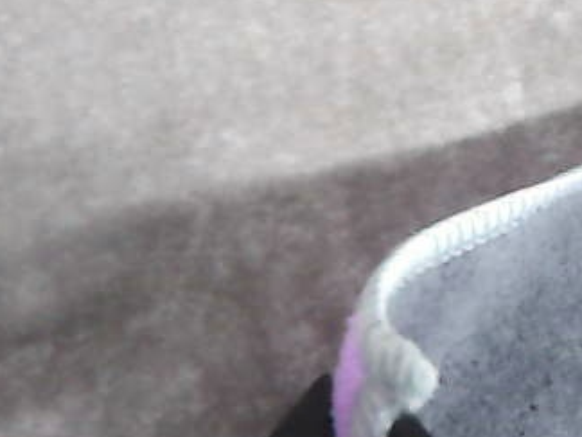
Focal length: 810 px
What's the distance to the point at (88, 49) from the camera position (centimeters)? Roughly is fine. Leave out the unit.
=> 13
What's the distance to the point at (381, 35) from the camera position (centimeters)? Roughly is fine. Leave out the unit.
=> 15
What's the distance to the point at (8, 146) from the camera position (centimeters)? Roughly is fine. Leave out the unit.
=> 12
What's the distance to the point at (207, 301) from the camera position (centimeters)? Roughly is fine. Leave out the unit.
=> 13
